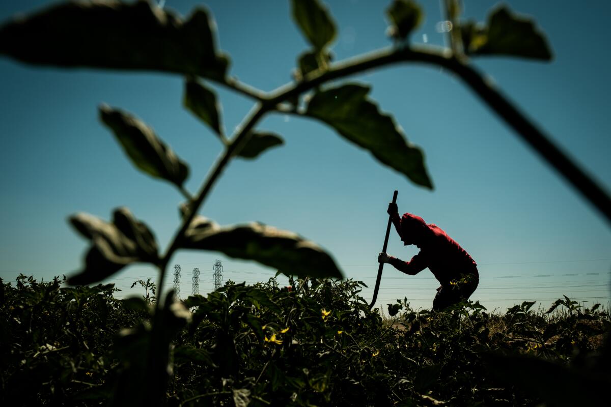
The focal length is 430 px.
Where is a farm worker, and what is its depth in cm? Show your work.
Location: (434, 259)
Endpoints: (387, 211), (469, 295)
Apparent size = √((469 - 387)² + (295 - 211)²) = 117 px
Actual size ≈ 104.1 cm
Depth = focal length · actual size / apparent size = 430 · 104.1 / 117 = 382.6 cm
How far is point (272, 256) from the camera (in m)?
0.882
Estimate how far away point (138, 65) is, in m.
0.823
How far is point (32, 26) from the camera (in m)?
0.795
